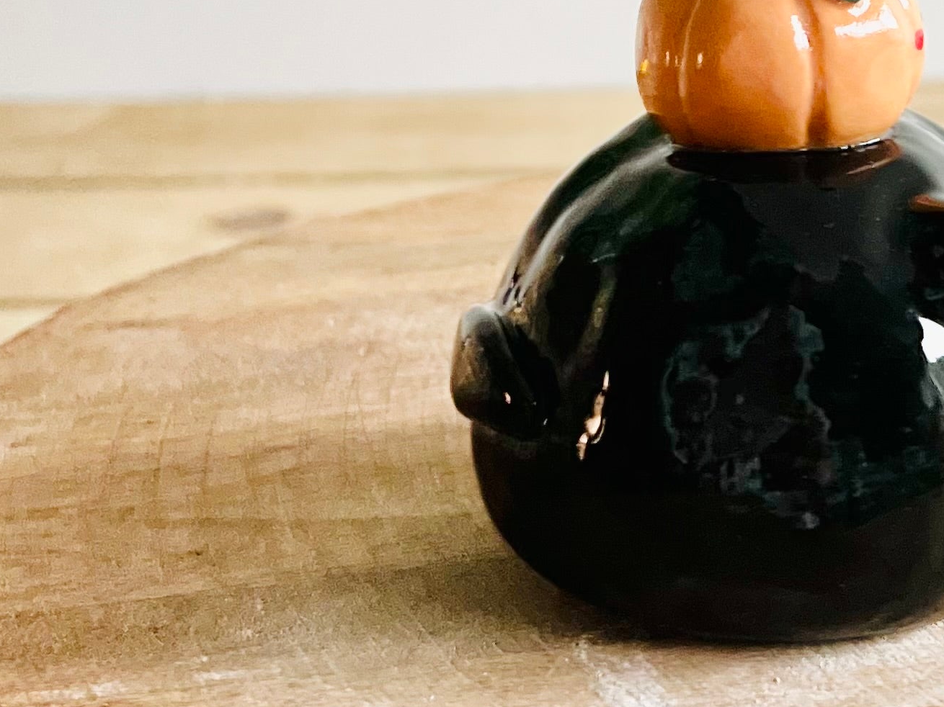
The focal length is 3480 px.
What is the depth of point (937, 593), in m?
0.394
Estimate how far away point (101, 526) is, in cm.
42.0
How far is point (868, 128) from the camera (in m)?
0.406
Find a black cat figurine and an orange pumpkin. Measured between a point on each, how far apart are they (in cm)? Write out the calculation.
Black cat figurine: at (784, 310), depth ≈ 38.8 cm
Orange pumpkin: at (772, 55), depth ≈ 39.9 cm
Gap across the image ≈ 2.8 cm
Depth gap = 39.9 - 38.8 = 1.1 cm
Straight-line distance = √(gap across the image² + depth gap²) = √(2.8² + 1.1²) = 3.0 cm
